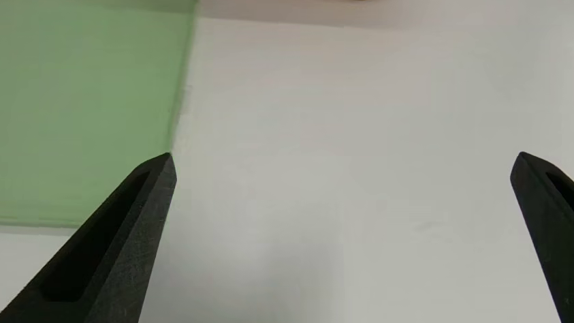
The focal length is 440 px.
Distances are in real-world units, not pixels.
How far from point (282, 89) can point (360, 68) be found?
7.6 centimetres

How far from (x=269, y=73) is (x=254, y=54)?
2.6 centimetres

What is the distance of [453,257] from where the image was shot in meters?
0.315

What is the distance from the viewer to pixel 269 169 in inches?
13.69

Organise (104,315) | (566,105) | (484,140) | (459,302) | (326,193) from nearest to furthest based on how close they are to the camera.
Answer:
(104,315)
(459,302)
(326,193)
(484,140)
(566,105)

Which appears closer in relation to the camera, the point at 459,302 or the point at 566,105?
the point at 459,302

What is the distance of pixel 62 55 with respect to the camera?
1.299 feet

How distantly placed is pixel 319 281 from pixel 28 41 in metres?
0.329

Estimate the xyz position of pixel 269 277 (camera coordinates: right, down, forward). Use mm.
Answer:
(-12, 81, 303)

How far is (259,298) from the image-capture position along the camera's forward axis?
296 millimetres

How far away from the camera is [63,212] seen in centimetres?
32.1

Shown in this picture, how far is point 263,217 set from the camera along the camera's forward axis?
0.327 metres

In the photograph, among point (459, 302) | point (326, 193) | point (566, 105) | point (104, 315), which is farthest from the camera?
point (566, 105)

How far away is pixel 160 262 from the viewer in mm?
305

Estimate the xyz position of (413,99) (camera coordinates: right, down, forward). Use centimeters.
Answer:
(11.3, -5.5, 39.0)

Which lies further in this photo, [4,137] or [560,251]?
[4,137]

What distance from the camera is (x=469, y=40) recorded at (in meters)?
0.431

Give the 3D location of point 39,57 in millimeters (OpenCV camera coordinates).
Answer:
(-213, -89, 393)

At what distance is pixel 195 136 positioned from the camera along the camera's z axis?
0.361 meters

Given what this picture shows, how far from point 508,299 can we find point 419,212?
87 mm

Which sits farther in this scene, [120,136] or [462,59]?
[462,59]

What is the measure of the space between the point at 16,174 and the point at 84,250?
0.298 metres

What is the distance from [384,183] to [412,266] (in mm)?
68
